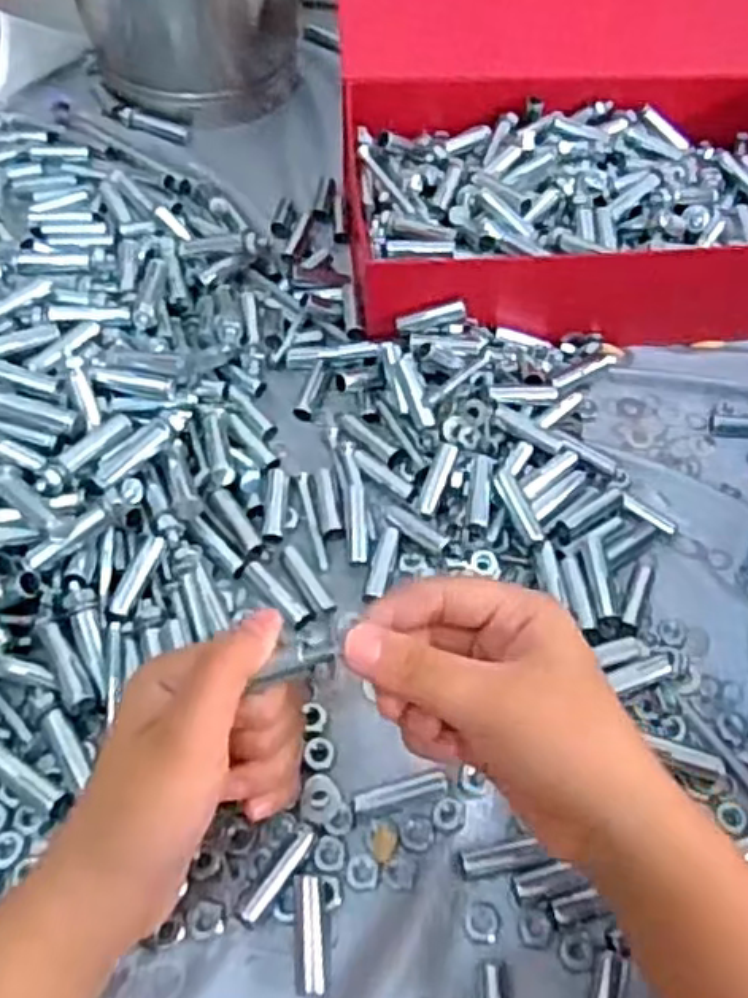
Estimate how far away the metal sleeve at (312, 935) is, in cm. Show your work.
Opposite edges: (308, 873), (313, 997)
Actual size ≈ 4.6 cm
Size in the image = √((313 - 308)² + (997 - 873)²) = 124 px
Focal length ≈ 930 px
Depth = focal length × actual size / size in the image = 930 × 4.6 / 124 = 34.5 cm
